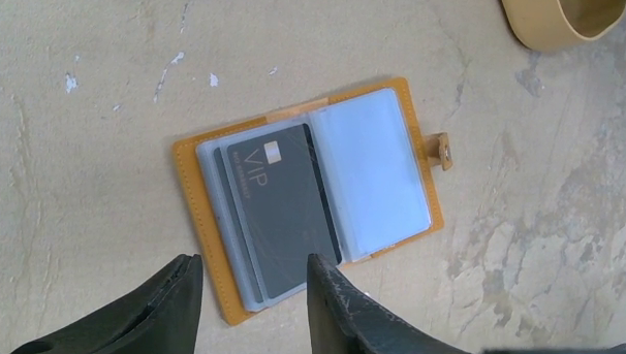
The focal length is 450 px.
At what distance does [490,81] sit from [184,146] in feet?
0.806

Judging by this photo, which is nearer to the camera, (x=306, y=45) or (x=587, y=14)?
(x=306, y=45)

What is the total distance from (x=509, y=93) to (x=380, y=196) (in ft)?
0.533

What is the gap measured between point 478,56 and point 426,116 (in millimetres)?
73

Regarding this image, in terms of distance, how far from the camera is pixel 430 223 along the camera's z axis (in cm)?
29.3

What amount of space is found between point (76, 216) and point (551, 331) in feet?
1.259

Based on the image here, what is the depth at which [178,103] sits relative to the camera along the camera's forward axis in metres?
0.226

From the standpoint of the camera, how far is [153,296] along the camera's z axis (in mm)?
97

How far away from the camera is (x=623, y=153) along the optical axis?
1.481 ft

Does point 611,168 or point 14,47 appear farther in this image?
point 611,168

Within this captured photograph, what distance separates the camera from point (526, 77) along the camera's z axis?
0.375 meters

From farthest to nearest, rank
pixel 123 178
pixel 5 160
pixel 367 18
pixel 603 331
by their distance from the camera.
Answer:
pixel 603 331 > pixel 367 18 > pixel 123 178 > pixel 5 160

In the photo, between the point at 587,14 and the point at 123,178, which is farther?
the point at 587,14

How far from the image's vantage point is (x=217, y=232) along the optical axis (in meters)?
0.229

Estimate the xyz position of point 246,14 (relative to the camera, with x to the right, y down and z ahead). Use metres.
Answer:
(-0.038, -0.090, 0.248)

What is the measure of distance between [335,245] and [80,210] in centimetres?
13.9

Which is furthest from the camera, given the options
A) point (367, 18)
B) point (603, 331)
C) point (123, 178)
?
point (603, 331)

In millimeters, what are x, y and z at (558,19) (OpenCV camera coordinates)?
(172, -111, 329)

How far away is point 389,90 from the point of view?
28.2cm

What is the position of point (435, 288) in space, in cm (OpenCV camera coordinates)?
(8.6, 7.9, 31.9)

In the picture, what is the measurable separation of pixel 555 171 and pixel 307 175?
0.831 feet

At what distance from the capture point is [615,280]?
44.1 cm

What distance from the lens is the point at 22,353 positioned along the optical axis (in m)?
0.064
